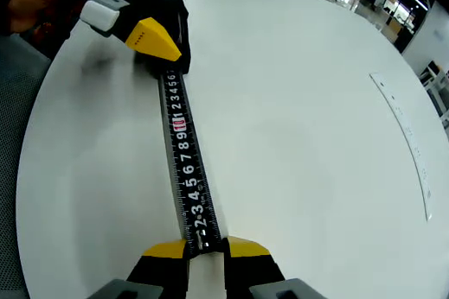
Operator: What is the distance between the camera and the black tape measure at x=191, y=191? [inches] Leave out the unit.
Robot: 4.8
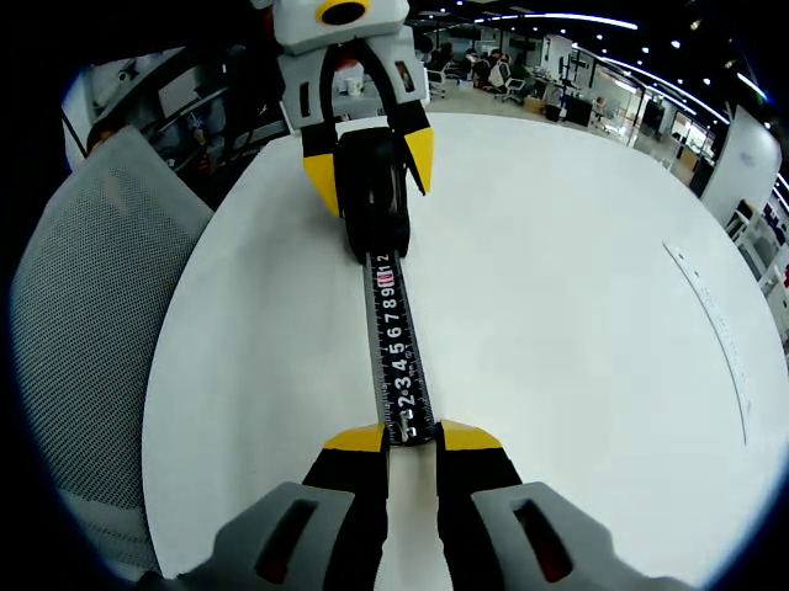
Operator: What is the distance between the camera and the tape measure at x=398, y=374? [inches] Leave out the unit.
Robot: 5.1
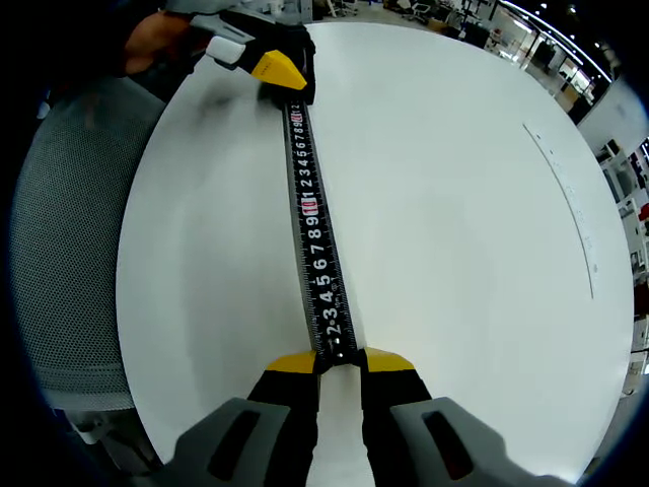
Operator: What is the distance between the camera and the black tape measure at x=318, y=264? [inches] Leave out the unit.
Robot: 4.9
